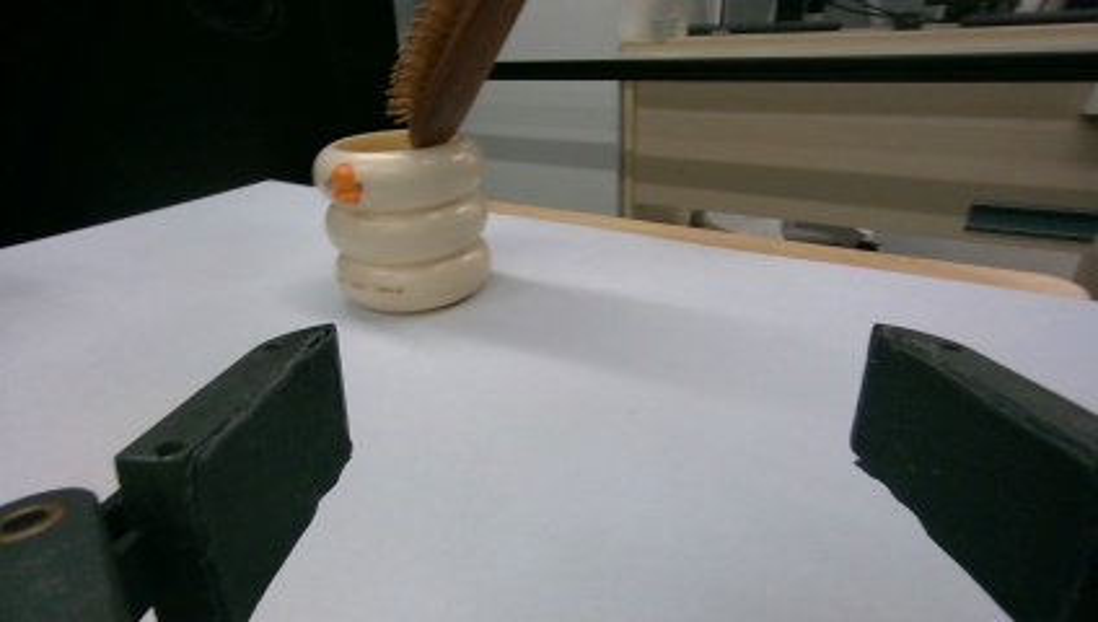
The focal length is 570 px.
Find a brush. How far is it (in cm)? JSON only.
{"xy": [459, 32], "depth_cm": 27.9}
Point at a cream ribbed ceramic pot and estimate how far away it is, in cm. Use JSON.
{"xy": [410, 211], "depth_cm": 32.3}
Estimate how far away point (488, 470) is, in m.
0.225
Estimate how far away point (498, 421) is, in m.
0.252
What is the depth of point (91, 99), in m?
1.199
